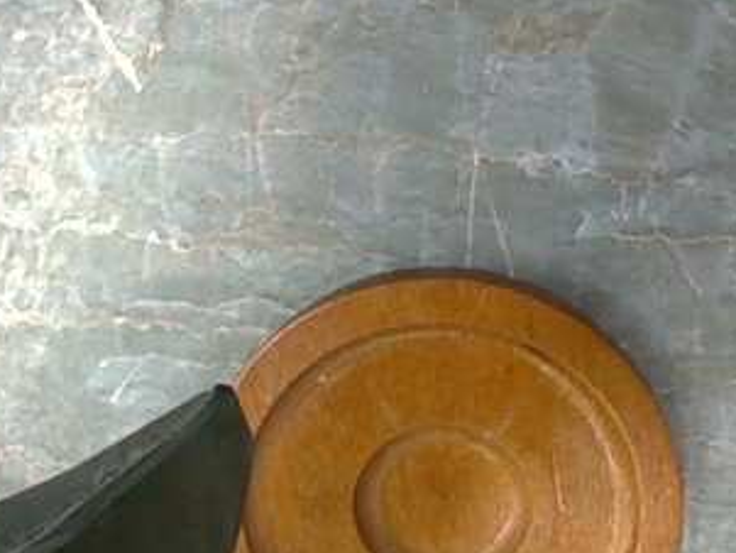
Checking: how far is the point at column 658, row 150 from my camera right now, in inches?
8.9 in
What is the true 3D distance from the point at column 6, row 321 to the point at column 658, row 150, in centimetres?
15.4 cm
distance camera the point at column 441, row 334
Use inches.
9.2 in
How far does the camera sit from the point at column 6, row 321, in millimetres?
258 mm
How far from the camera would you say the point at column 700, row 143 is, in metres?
0.223 m
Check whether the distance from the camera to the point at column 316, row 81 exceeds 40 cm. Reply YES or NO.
NO
